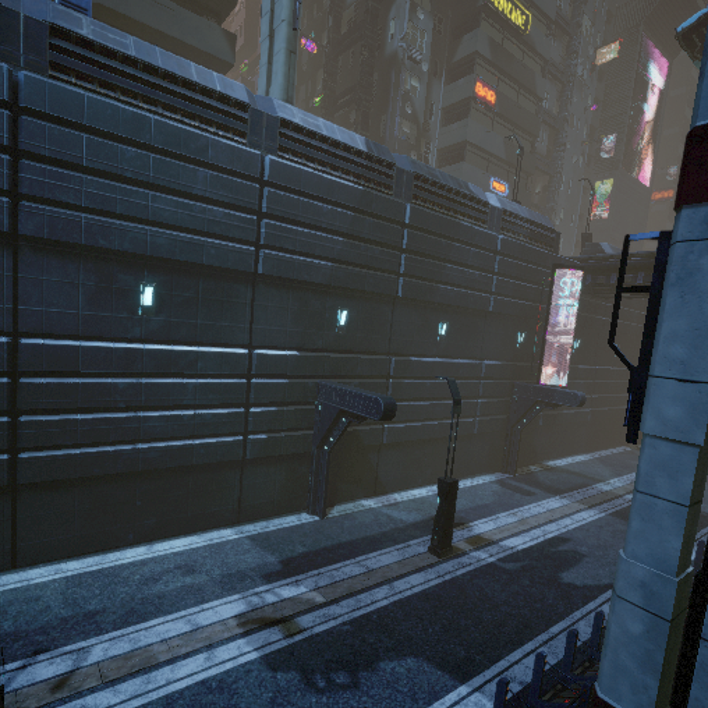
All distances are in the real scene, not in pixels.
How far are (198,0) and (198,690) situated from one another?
30.2 meters

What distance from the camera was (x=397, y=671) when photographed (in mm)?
8775

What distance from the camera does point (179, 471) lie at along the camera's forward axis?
13.5 m

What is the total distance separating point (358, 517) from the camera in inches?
636

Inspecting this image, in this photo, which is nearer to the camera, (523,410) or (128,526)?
(128,526)

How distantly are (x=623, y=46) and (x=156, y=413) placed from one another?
6296 centimetres

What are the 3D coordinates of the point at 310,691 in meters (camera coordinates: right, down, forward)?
(-0.83, 6.43, 8.08)

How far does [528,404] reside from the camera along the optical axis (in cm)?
2237

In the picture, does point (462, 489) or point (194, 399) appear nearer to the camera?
point (194, 399)

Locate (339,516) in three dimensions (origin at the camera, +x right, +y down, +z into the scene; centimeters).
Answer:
(-54, 604, 1613)

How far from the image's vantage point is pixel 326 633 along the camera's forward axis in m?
9.74

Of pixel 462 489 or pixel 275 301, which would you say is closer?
pixel 275 301

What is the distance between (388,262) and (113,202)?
9333 millimetres

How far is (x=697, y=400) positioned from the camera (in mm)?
6304

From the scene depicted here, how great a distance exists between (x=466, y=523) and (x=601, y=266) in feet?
55.2

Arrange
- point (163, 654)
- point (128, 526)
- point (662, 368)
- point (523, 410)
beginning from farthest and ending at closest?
point (523, 410) → point (128, 526) → point (163, 654) → point (662, 368)

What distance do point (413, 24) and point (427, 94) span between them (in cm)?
445

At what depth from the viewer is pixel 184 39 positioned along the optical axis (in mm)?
23232

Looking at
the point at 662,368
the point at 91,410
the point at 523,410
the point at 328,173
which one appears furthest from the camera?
the point at 523,410

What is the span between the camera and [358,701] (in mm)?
7942

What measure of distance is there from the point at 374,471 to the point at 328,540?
454cm

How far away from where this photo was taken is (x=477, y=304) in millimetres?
20837

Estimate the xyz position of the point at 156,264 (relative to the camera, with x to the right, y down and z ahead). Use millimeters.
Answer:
(-5457, -2447, 12618)
